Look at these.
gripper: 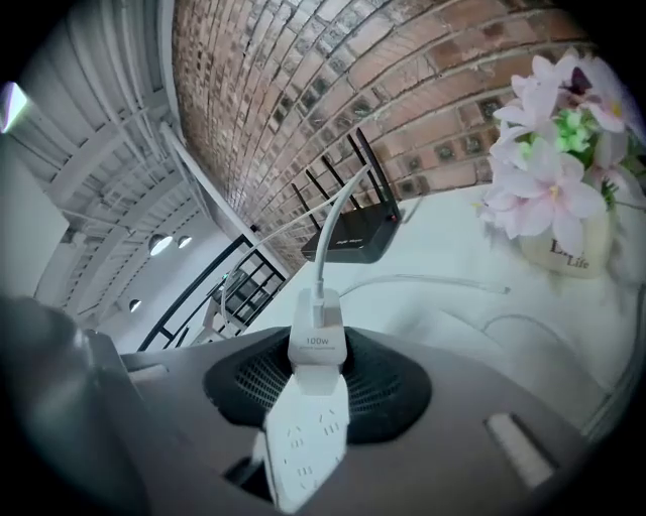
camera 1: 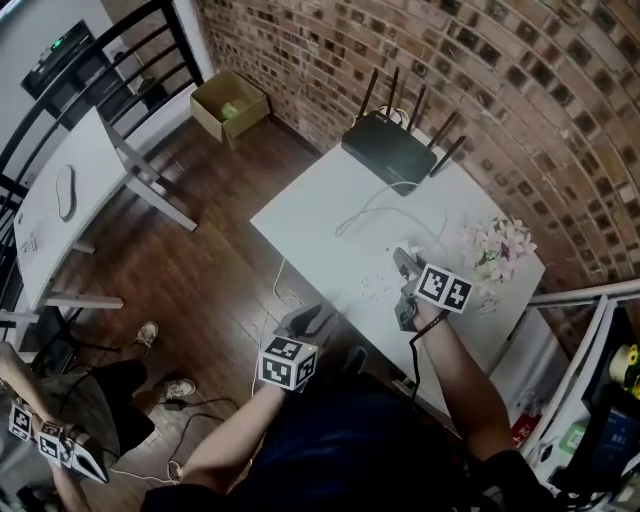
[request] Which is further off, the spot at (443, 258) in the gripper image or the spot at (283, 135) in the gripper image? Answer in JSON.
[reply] {"value": "spot at (283, 135) in the gripper image"}
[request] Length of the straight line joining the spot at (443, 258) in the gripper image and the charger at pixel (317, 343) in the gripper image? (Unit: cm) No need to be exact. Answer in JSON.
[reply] {"value_cm": 21}
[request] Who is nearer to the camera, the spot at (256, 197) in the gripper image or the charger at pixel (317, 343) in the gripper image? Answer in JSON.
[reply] {"value": "charger at pixel (317, 343) in the gripper image"}
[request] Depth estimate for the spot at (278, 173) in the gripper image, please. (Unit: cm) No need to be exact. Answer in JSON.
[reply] {"value_cm": 67}
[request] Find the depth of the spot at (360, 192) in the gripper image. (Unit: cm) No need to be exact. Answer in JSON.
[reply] {"value_cm": 47}
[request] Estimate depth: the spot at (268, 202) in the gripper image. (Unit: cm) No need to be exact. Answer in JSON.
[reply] {"value_cm": 95}
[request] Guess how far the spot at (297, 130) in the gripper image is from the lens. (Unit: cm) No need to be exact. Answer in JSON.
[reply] {"value_cm": 43}
